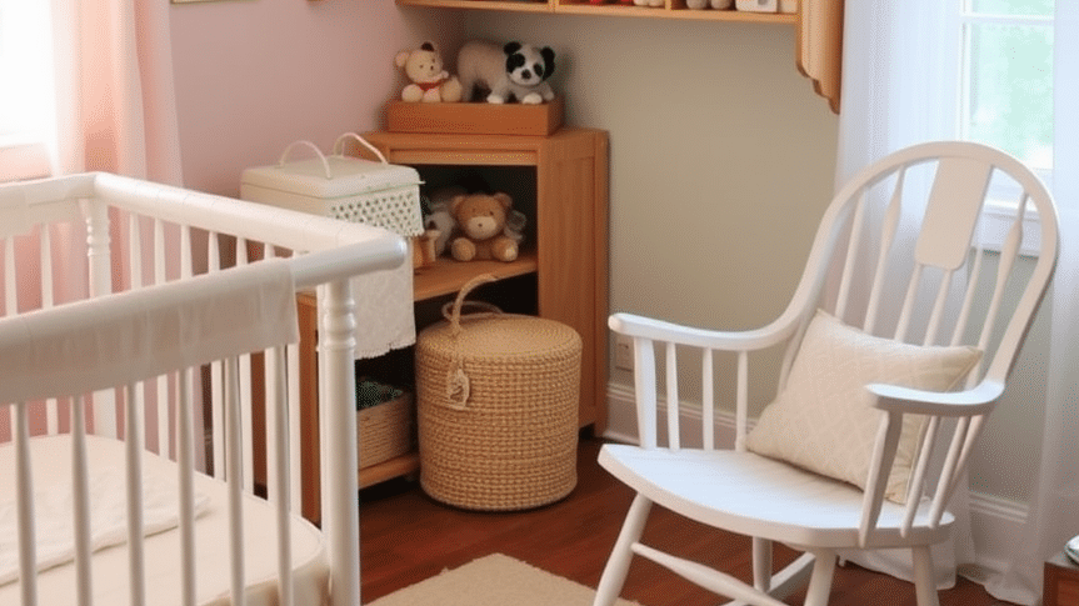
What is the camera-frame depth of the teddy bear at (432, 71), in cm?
410.2
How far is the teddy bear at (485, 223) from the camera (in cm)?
400.8
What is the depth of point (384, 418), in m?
3.762
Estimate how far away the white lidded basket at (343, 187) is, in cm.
360.0
